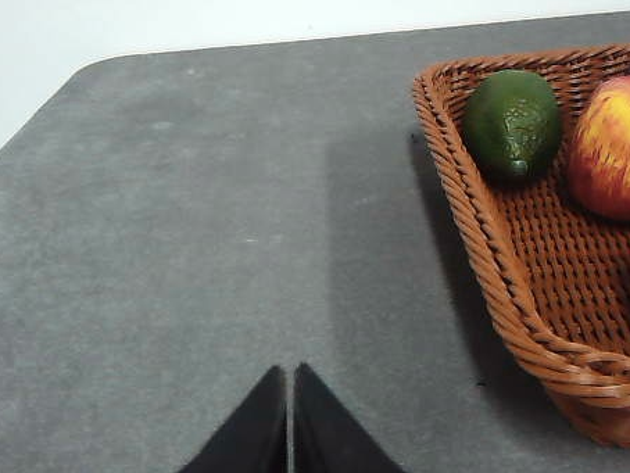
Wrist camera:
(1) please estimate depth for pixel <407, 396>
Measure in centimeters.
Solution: I'd estimate 26.7 centimeters.
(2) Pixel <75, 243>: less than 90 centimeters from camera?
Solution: yes
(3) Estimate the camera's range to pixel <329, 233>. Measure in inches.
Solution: Somewhere near 14.7 inches.
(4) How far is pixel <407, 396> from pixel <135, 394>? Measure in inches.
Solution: They're about 4.7 inches apart.
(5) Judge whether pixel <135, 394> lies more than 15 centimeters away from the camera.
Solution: yes
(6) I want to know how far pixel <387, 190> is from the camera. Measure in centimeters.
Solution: Its depth is about 40.9 centimeters.
